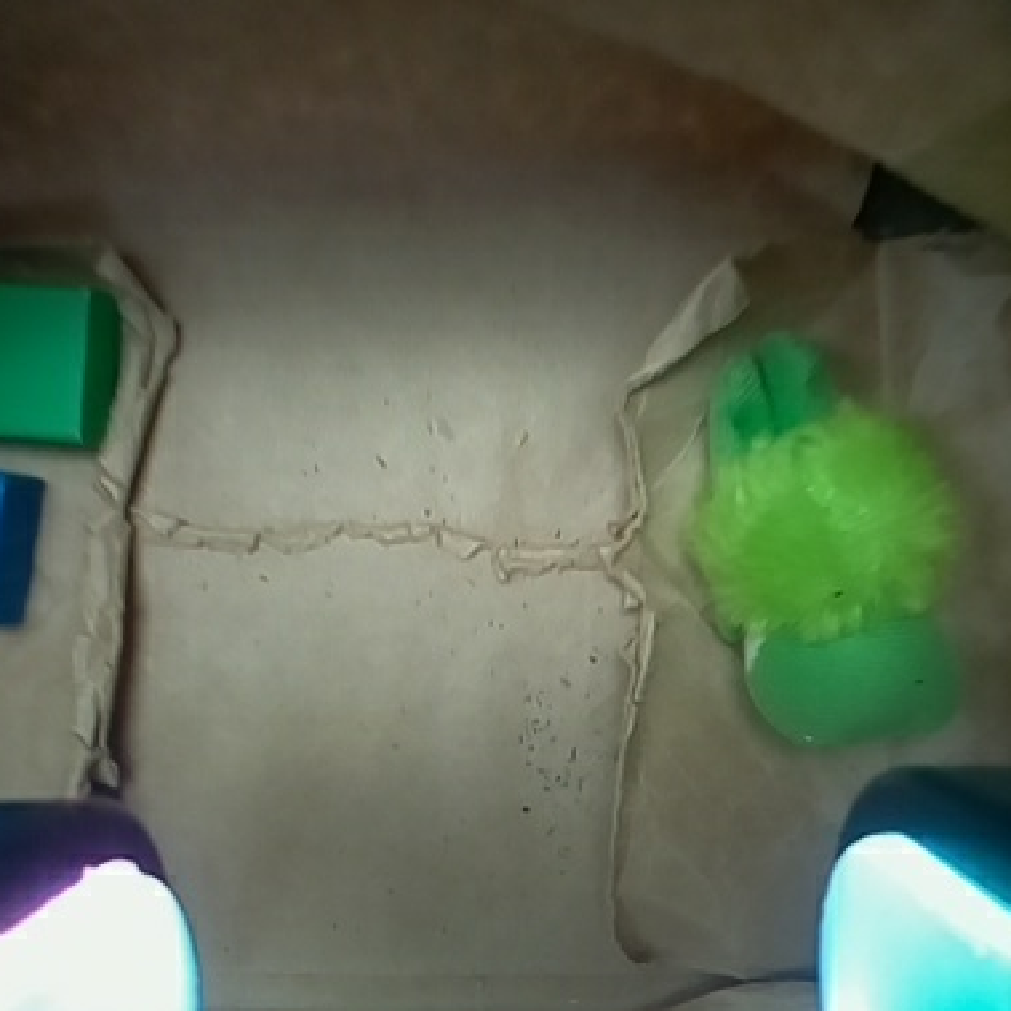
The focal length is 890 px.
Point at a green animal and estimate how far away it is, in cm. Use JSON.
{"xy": [825, 545], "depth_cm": 15.0}
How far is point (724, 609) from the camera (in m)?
0.166
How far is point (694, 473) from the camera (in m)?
0.175
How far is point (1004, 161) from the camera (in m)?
0.102
